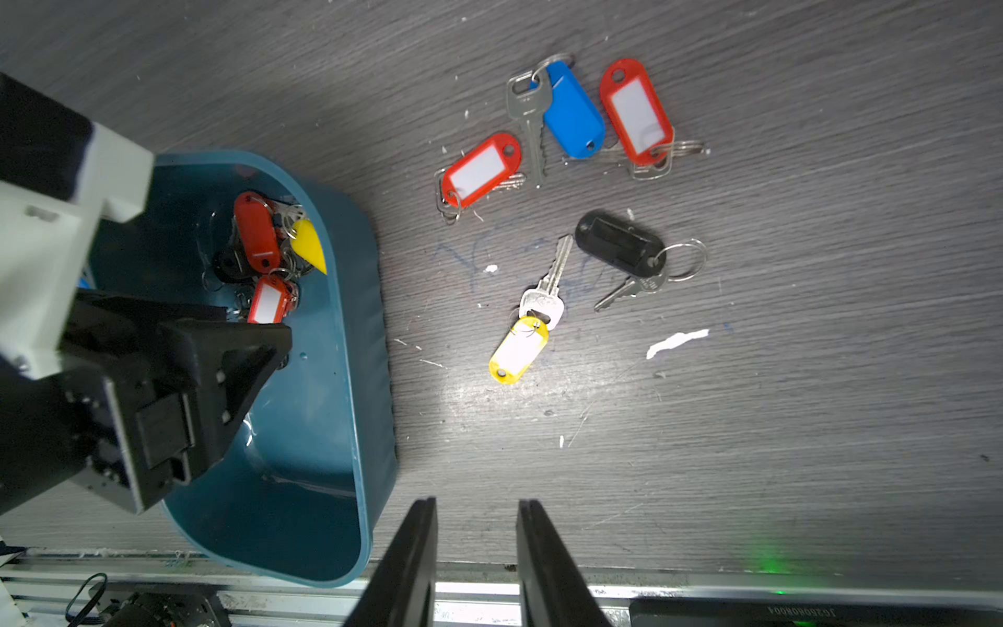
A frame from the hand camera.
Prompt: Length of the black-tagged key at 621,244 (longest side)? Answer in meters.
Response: ~0.049 m

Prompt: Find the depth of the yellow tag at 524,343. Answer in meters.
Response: ~0.216 m

